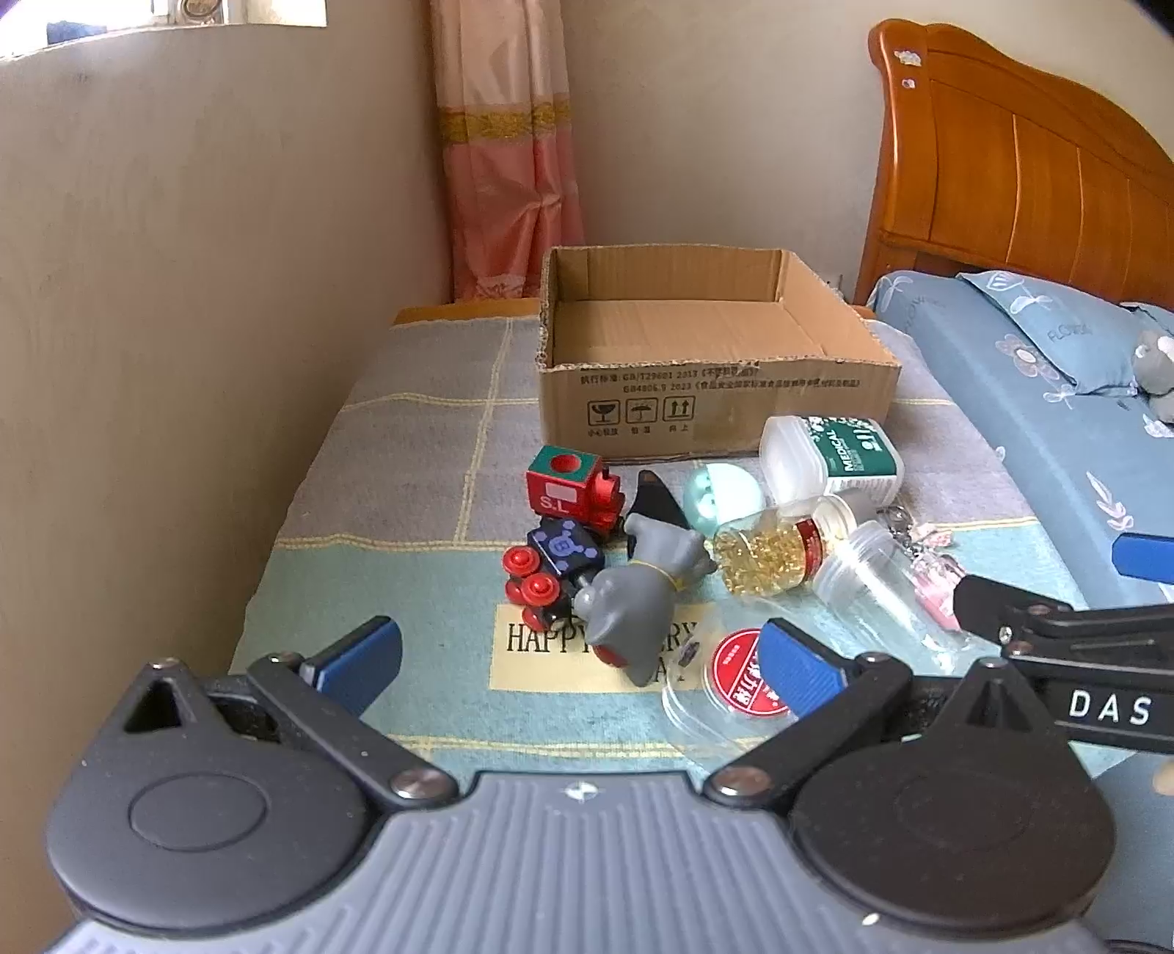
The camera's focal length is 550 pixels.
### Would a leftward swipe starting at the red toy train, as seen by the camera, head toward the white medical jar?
No.

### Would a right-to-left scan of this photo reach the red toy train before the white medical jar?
No.

